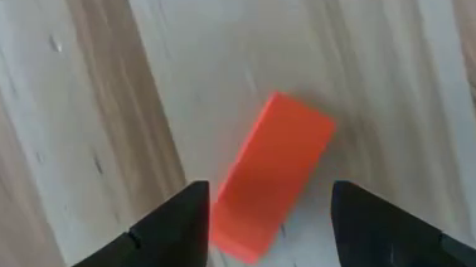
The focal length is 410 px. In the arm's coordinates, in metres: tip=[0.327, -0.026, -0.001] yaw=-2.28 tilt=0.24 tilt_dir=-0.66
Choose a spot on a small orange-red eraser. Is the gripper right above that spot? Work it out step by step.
Small orange-red eraser: at (268, 190)
Spot straight below the gripper: (276, 193)
Offset right in the picture ≈ -0.002 m
Offset up in the picture ≈ 0.001 m
Picture right, in the arm's axes = (cos(yaw), sin(yaw)) = (cos(-2.28), sin(-2.28)) = (-0.651, -0.759)
Picture up, in the arm's axes = (-sin(yaw), cos(yaw)) = (0.759, -0.651)
Move = offset right × picture right + offset up × picture up = -0.002 × (-0.651, -0.759) + 0.001 × (0.759, -0.651) = (0.002, 0.001) m
Target = tip + move = (0.327, -0.026) + (0.002, 0.001) = (0.329, -0.025) m
Distance to move = √(0.002² + 0.001²) = 0.002 m
Lined up (within 0.02 m)? 0.002 < 0.02, so yes
